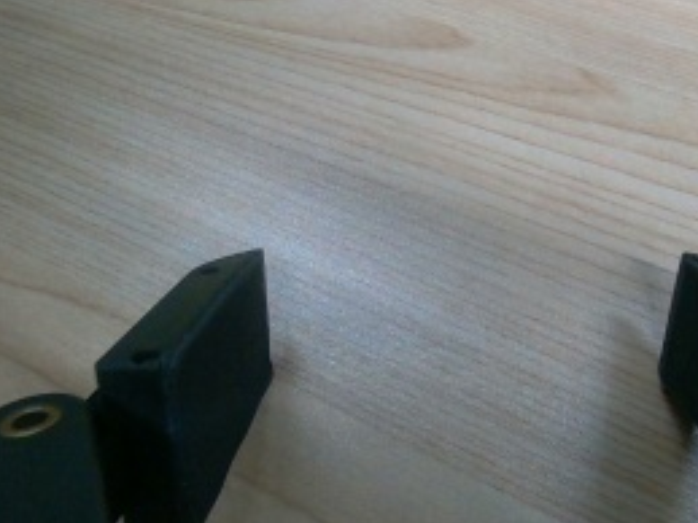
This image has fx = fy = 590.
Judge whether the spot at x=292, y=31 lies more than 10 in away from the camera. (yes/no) no
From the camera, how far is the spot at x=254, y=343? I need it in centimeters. 8.6
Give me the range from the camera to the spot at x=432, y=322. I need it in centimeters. 10.8
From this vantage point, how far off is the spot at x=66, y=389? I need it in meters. 0.109
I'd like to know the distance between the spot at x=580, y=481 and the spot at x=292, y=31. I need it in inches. 4.8
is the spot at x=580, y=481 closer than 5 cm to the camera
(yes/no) no
